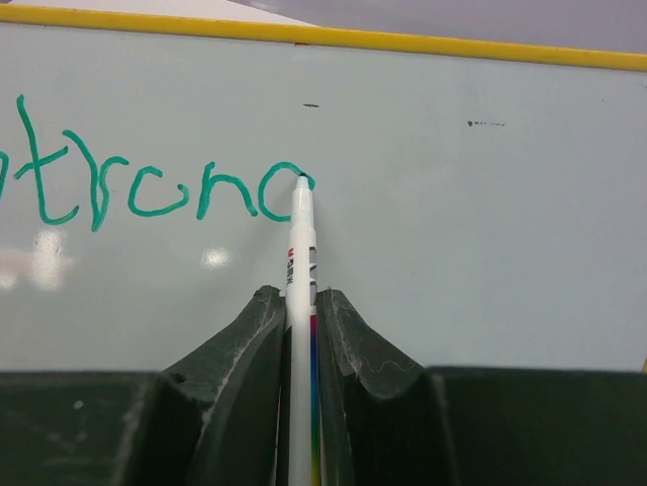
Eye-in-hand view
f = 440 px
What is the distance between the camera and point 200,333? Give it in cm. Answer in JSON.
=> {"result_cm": 19.9}
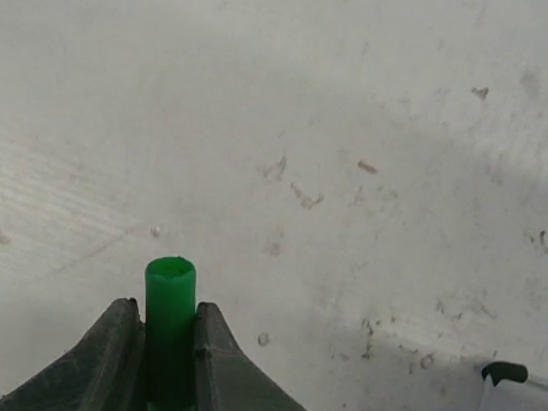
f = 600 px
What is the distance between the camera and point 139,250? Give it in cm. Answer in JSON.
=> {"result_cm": 27.9}
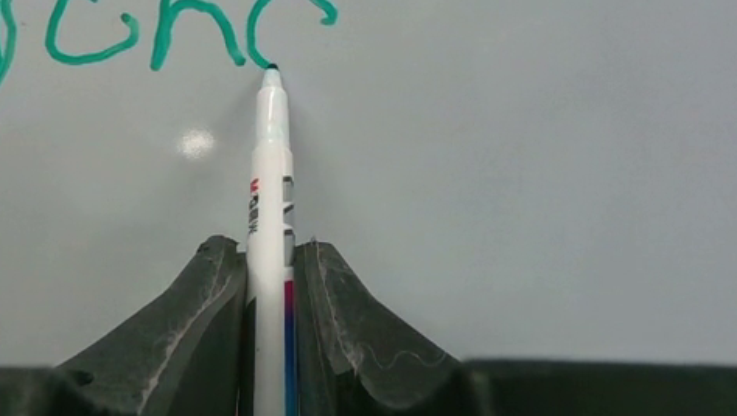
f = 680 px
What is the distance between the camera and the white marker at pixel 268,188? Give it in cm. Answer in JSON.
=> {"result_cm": 13.9}
